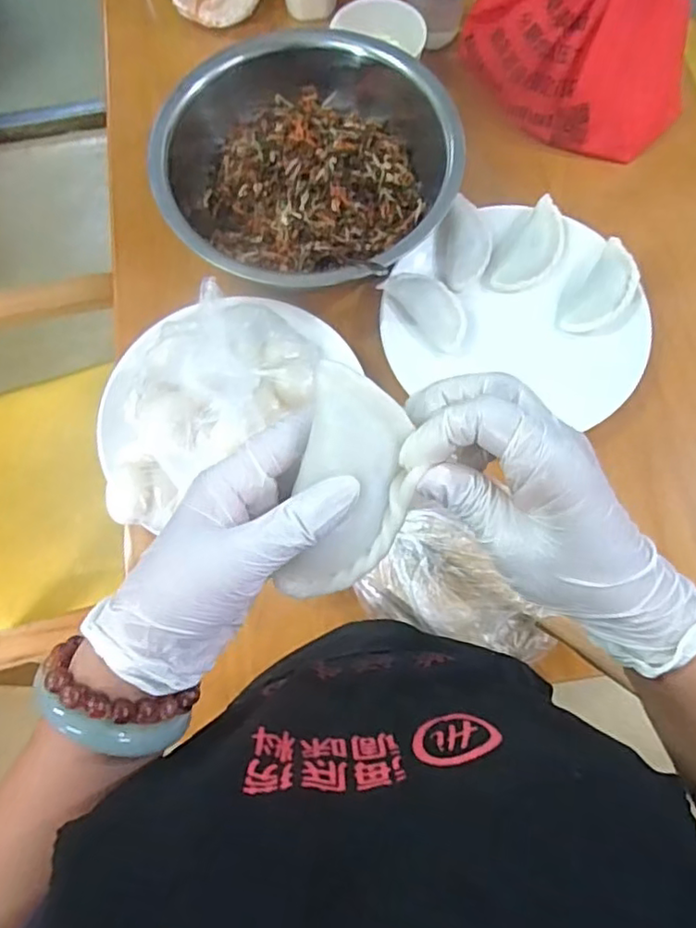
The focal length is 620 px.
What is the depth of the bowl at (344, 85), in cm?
69.8
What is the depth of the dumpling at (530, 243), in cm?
71.4
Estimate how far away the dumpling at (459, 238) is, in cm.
70.9
